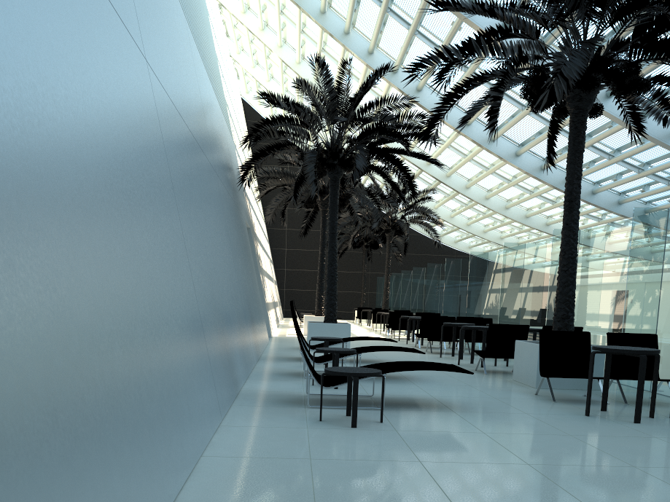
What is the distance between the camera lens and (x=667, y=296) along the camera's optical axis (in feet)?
30.1

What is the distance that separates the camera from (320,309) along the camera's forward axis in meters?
21.0

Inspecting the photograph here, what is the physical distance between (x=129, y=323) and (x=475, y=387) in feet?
21.7

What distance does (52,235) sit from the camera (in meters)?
2.54

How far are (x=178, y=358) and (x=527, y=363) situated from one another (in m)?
6.62

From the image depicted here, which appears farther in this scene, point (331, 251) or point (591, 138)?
point (591, 138)

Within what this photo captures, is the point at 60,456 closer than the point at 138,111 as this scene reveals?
Yes

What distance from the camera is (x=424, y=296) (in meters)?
26.1

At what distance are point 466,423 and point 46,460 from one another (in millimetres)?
4886

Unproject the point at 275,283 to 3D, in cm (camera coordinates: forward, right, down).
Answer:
(3552, -331, 177)

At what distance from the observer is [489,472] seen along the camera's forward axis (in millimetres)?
4311

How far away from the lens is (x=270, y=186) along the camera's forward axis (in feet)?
72.0

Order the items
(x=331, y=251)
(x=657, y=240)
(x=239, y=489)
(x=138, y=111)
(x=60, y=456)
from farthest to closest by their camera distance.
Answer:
(x=331, y=251)
(x=657, y=240)
(x=138, y=111)
(x=239, y=489)
(x=60, y=456)

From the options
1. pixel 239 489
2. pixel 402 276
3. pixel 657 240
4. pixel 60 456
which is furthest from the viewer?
pixel 402 276

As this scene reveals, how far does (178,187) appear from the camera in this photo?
6.26 metres

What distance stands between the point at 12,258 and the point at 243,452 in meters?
2.94

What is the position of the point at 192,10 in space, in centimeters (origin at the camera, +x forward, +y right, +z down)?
(1338, -275, -453)

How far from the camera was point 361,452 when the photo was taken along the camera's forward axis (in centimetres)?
475

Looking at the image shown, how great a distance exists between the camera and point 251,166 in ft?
49.1

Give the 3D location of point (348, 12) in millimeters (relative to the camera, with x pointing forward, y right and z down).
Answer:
(20473, 370, -6858)

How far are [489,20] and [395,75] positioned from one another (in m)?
6.25

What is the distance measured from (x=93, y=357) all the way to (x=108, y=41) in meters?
2.63

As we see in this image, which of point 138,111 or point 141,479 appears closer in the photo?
point 141,479
